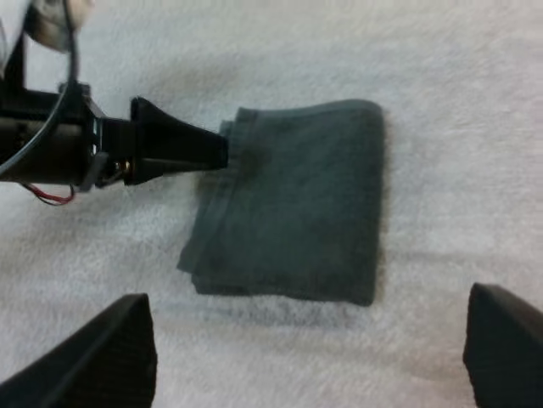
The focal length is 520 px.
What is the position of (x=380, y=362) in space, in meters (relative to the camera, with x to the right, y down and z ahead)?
(0.067, 0.098, 0.338)

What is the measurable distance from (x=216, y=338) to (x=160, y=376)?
0.053 meters

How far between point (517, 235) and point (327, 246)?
4.89 inches

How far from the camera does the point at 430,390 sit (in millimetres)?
321

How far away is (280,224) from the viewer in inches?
15.65

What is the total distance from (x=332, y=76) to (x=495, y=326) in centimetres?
34.9

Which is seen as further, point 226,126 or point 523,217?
point 226,126

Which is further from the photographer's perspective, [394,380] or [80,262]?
[80,262]

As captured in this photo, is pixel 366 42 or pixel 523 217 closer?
pixel 523 217

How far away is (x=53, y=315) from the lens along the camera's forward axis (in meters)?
0.455

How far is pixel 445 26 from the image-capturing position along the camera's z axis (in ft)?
1.295

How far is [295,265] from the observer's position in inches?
15.01

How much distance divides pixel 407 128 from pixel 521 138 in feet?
0.249

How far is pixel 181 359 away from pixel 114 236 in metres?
0.132

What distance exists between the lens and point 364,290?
1.162 ft

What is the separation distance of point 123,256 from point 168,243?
45mm

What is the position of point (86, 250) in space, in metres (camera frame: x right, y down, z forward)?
(-0.171, 0.034, 0.465)

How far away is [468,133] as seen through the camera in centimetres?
36.2

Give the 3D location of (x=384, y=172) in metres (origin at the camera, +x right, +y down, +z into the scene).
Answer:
(0.078, -0.028, 0.377)

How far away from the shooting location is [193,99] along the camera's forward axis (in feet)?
1.553

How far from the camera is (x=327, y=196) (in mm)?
387
